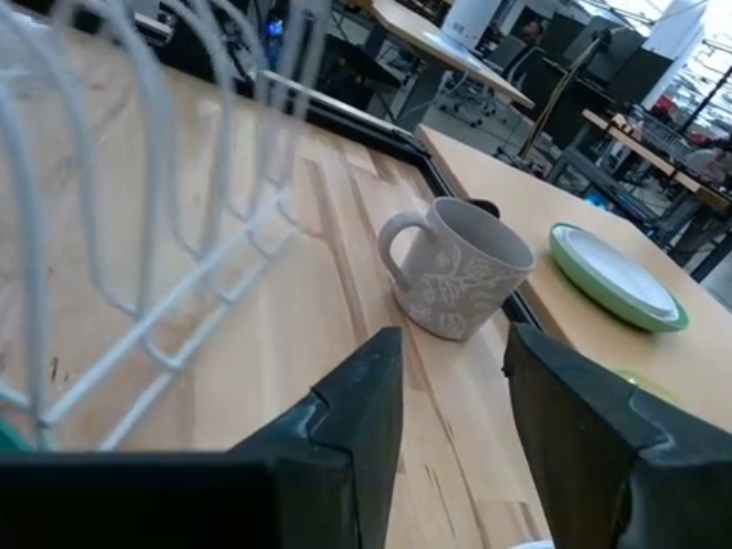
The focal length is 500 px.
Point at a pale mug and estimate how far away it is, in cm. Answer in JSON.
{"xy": [450, 273], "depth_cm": 40.4}
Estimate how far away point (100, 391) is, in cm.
24.6
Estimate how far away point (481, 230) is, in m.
0.471
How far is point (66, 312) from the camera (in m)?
0.274
